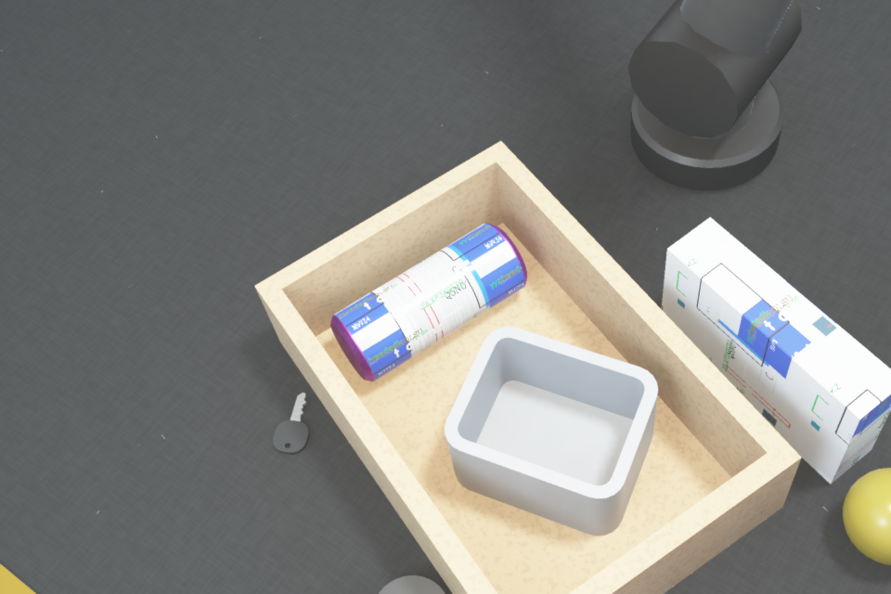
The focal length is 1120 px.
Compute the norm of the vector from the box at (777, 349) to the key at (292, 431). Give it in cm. 32.3 cm
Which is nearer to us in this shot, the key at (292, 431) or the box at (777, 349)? the box
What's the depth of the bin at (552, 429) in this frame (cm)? 74.2 cm
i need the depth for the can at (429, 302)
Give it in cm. 75.2 cm
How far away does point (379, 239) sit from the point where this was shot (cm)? 76.6 cm
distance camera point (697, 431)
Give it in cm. 72.2 cm
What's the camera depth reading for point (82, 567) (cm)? 73.3 cm
